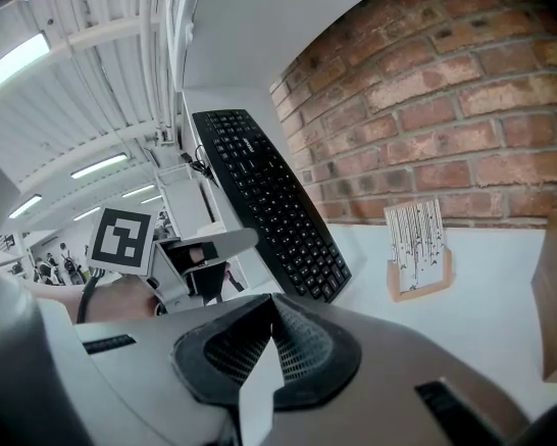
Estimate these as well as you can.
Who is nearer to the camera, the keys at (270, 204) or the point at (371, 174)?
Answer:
The keys at (270, 204).
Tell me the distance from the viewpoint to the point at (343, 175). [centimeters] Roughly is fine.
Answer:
38 centimeters.
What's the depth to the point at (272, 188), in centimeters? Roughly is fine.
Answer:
29 centimeters.
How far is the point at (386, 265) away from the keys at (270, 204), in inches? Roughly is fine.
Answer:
10 inches.
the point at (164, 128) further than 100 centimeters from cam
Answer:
Yes.
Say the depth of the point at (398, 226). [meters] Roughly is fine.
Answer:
0.19 meters.
